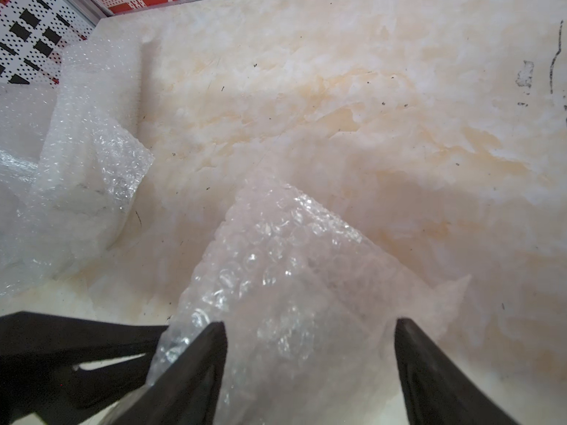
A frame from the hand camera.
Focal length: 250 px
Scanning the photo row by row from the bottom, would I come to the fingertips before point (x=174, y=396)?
No.
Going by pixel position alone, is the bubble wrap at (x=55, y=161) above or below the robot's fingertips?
The bubble wrap at (x=55, y=161) appears above the robot's fingertips in the image.
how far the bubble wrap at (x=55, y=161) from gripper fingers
About 31.6 cm from the bubble wrap at (x=55, y=161).
